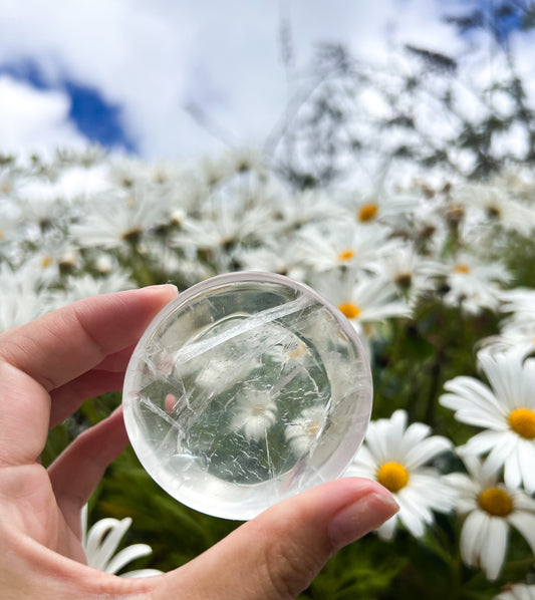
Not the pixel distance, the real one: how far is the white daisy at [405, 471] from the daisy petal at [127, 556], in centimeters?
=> 13.3 centimeters
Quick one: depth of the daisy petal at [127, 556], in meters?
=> 0.313 meters
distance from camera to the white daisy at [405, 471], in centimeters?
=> 33.4 centimeters
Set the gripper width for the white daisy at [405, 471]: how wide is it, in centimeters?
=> 5.6 centimeters
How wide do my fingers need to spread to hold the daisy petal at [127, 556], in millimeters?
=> 7 millimeters
